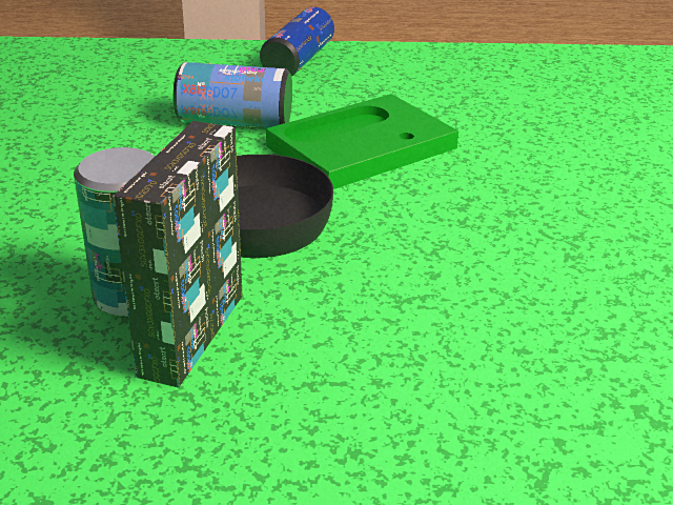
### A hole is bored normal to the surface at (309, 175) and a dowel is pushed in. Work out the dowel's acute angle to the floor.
about 6 deg

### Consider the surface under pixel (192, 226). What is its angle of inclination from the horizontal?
about 90 deg

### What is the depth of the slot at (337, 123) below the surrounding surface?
about 1 cm

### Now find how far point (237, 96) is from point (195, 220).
about 38 cm

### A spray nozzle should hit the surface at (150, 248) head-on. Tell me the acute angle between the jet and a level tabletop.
about 0 deg

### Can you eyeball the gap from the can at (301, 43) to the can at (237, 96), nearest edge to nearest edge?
about 9 cm

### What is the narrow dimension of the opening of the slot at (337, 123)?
about 5 cm

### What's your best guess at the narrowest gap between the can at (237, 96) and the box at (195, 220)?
about 29 cm

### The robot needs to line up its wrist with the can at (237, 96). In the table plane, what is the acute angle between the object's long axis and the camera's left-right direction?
about 7 deg

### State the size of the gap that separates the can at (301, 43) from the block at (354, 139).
about 13 cm

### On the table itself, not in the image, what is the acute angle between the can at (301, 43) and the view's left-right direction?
about 70 deg

